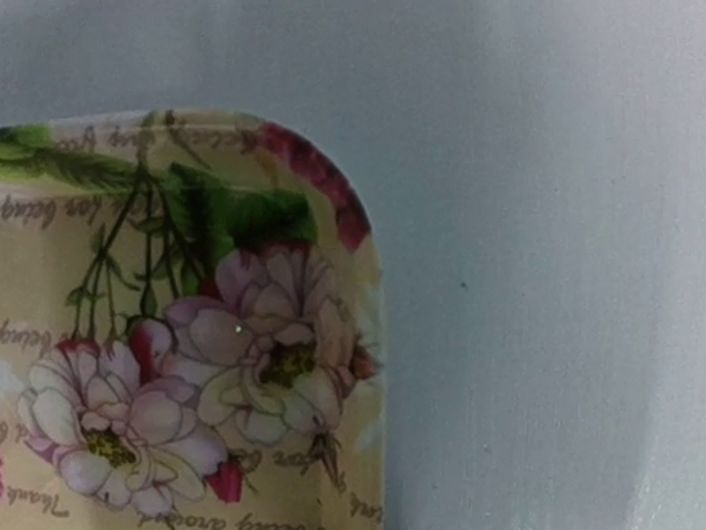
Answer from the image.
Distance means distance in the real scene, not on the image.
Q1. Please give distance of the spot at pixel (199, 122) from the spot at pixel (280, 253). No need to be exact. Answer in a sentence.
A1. As the crow flies, the spot at pixel (199, 122) to the spot at pixel (280, 253) is 24 mm.

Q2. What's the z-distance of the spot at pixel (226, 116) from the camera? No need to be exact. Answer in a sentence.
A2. The spot at pixel (226, 116) has a depth from the camera of 82 mm.

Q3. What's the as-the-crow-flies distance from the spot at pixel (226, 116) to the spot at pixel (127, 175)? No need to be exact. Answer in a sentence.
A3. Measured point to point, the spot at pixel (226, 116) and the spot at pixel (127, 175) are 19 mm apart.

